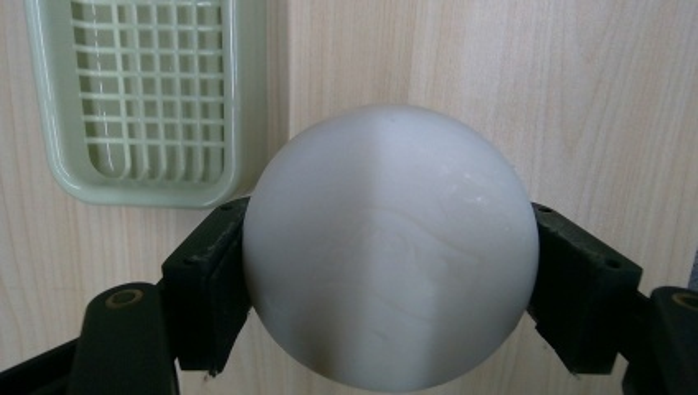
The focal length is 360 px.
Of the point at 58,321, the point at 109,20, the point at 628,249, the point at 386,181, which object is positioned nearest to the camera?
the point at 386,181

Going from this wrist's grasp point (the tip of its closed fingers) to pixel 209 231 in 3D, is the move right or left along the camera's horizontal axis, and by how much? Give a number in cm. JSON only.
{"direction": "left", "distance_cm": 4.0}

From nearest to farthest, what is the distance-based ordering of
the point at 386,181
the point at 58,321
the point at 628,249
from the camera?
the point at 386,181 < the point at 628,249 < the point at 58,321

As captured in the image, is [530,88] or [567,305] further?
[530,88]

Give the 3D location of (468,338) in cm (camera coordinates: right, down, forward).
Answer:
(2.4, 2.8, 7.2)

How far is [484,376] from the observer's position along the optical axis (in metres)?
0.20

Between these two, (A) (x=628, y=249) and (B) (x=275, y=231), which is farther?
(A) (x=628, y=249)

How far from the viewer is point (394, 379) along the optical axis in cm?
7.4

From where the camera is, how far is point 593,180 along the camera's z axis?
17.0 centimetres

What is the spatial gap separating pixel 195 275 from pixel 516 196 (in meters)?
0.06

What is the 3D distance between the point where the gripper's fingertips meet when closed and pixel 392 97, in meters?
0.08

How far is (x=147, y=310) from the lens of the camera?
62 mm

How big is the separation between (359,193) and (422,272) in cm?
1.9

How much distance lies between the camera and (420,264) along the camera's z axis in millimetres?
68

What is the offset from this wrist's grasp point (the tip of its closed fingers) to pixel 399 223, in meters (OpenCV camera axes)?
(0.000, -0.003, -0.047)

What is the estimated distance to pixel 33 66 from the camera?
14.4cm

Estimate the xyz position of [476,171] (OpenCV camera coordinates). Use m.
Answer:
(0.025, -0.005, 0.069)

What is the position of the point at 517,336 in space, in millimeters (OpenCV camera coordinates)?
(90, 74, 189)

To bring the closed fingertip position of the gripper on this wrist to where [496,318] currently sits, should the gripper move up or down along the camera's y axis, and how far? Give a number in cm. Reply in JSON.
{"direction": "down", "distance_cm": 1.7}

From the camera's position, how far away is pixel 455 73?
16.4cm

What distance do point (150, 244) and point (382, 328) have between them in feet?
0.53

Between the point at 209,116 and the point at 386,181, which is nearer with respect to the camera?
the point at 386,181

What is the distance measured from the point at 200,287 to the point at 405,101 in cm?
13.1

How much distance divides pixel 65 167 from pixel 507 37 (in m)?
0.20

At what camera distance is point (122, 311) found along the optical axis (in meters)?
0.06

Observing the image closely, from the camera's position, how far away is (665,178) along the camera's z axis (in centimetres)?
16.8

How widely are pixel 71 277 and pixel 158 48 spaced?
0.14 metres
